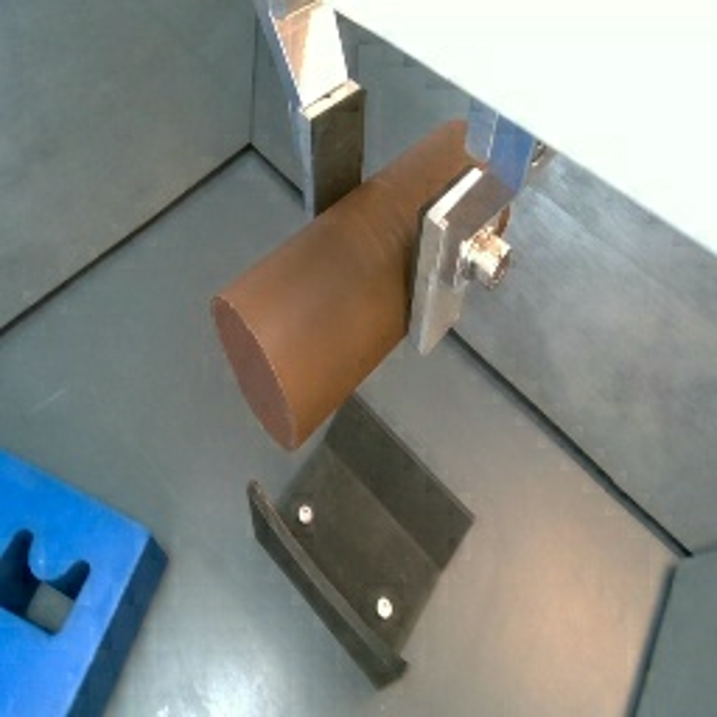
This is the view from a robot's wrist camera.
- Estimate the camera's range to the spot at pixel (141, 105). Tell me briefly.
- Approximately 41.8 centimetres.
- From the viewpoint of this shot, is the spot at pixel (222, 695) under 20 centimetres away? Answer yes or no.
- no
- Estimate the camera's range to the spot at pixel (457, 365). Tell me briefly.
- Close to 41.2 centimetres.
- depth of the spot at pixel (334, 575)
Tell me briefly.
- Depth: 31.5 centimetres.
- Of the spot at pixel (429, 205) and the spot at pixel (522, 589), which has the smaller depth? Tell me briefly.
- Looks like the spot at pixel (429, 205).
